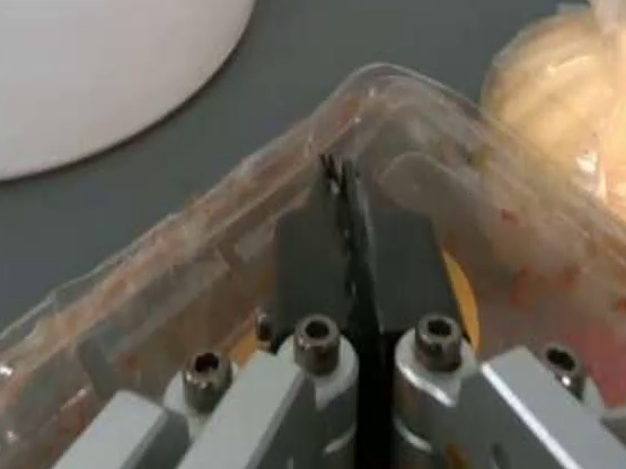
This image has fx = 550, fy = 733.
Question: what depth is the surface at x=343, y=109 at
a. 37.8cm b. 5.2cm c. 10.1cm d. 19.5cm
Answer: d

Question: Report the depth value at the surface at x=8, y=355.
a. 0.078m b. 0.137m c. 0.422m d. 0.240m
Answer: b

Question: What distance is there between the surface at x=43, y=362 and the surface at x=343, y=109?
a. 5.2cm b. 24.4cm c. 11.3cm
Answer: c

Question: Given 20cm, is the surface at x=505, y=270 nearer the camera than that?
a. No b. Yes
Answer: b

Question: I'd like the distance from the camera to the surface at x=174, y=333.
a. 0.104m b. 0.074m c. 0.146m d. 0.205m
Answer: c

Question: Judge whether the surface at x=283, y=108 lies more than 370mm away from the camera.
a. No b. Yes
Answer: a

